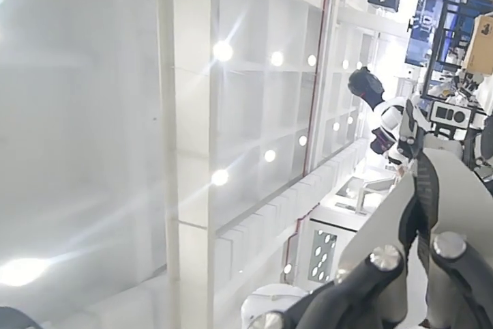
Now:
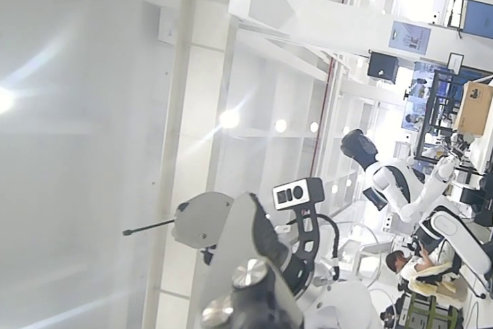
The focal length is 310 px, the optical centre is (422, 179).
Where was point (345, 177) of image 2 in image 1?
[346, 114]
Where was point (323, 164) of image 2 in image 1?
[323, 101]
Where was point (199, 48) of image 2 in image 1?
out of view
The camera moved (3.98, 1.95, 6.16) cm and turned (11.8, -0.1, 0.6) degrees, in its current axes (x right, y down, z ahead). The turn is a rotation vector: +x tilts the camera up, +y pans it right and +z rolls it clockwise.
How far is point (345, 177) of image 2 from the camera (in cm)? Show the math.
In image 1: (346, 114)
Lens distortion: small
With the camera's turn undone = (346, 114) rotated by (-11.8, 0.1, -0.6) degrees = (348, 180)
Parallax in x = 348 − 345 = 3 px, too small to triangulate
Depth ≈ 624.3 cm
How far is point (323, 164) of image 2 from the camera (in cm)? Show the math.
In image 1: (323, 101)
Lens distortion: small
With the camera's turn undone = (323, 101) rotated by (-11.8, 0.1, -0.6) degrees = (326, 167)
Parallax in x = 326 − 323 = 3 px, too small to triangulate
Depth ≈ 599.1 cm
